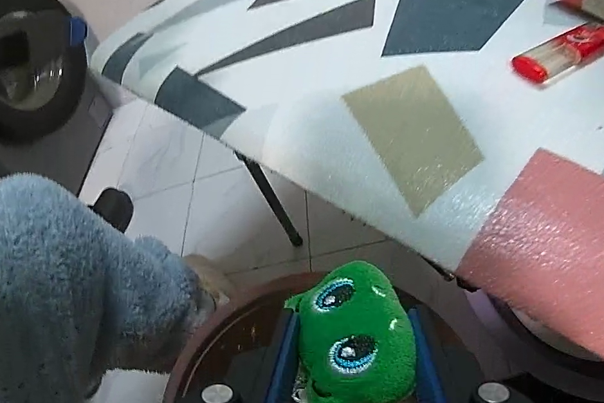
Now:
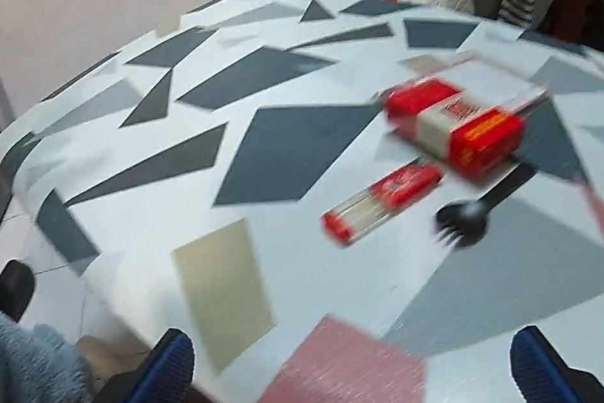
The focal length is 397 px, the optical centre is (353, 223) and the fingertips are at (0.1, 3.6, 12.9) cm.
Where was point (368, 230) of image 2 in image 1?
[560, 76]
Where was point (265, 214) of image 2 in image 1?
[444, 62]
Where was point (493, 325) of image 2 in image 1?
out of view
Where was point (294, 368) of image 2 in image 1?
[511, 203]
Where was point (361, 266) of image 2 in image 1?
[561, 108]
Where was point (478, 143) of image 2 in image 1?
out of view
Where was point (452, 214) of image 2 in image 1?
out of view
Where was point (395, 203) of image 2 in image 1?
[581, 54]
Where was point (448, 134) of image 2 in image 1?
out of view
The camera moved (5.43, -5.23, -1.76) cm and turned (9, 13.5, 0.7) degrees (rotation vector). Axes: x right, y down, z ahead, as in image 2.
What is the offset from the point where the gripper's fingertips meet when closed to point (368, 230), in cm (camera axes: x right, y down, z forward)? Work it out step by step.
Same point in image 1: (560, 76)
Lens distortion: too large to triangulate
Depth by eye: about 23.1 cm
Right of the camera = (x - centre x) * depth / focal length = (368 - 353) * 23.1 / 397 = 0.9 cm
Down from the camera = (y - centre y) * depth / focal length = (230 - 223) * 23.1 / 397 = 0.4 cm
From the fingertips = (right, down, depth) - fingertips = (0.9, 0.4, 23.1) - (0.1, 3.6, 12.9) = (0.8, -3.2, 10.2) cm
Between the fingers? no
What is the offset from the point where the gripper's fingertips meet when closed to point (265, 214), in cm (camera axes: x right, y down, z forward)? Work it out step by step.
Same point in image 1: (444, 62)
Lens distortion: too large to triangulate
Depth by eye: about 24.5 cm
Right of the camera = (x - centre x) * depth / focal length = (265 - 353) * 24.5 / 397 = -5.4 cm
Down from the camera = (y - centre y) * depth / focal length = (214 - 223) * 24.5 / 397 = -0.6 cm
From the fingertips = (right, down, depth) - fingertips = (-5.4, -0.6, 24.5) - (0.1, 3.6, 12.9) = (-5.5, -4.2, 11.6) cm
Between the fingers? no
